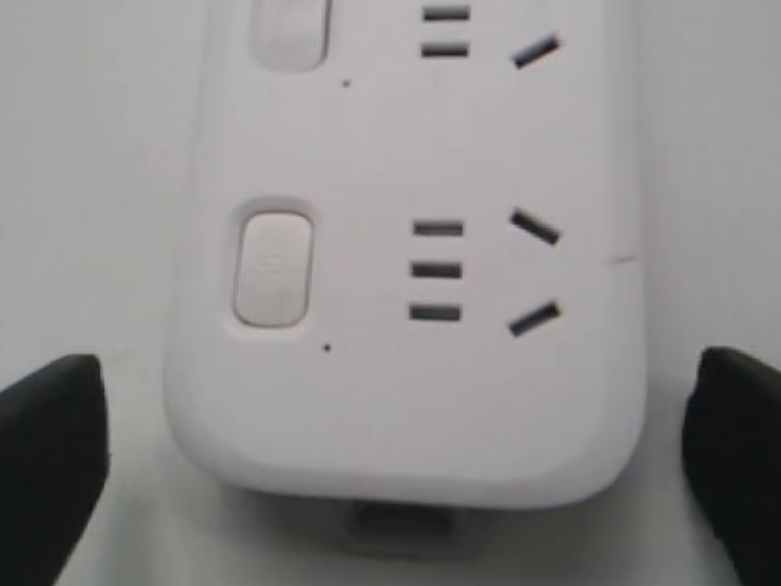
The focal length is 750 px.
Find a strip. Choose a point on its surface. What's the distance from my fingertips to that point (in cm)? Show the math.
Where the fingertips would meet: pixel (404, 436), depth ≈ 12.0 cm
Strip: pixel (412, 377), depth ≈ 11.0 cm
Ahead = object depth - fingertip depth = 11.0 - 12.0 = -1.0 cm
Right of the fingertips ≈ 0.1 cm
Down from the fingertips ≈ -1.1 cm
Straight-line distance = √(ahead² + right² + down²) = √((-1.0)² + 0.1² + (-1.1)²) = 1.5 cm
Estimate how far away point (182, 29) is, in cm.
16.1
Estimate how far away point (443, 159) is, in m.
0.119
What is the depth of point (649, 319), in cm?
13.8
